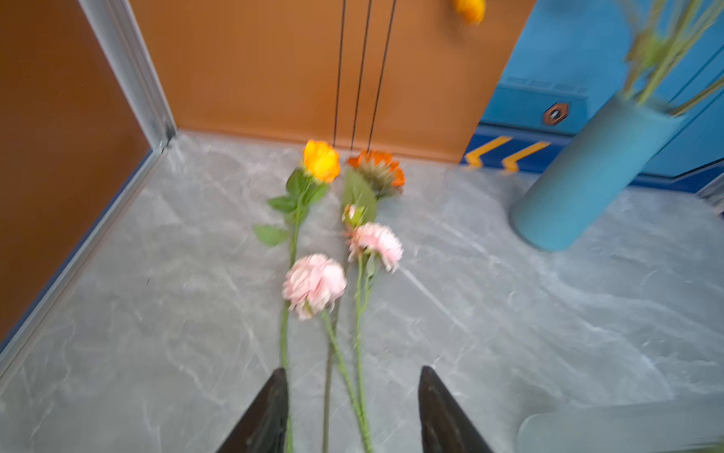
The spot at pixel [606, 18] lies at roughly 17in from the camera.
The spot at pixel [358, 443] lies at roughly 11in from the camera.
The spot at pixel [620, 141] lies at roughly 13in from the camera.
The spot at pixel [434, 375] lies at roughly 3in from the camera.
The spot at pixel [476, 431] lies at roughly 3in from the camera.
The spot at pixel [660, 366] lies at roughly 15in from the camera.
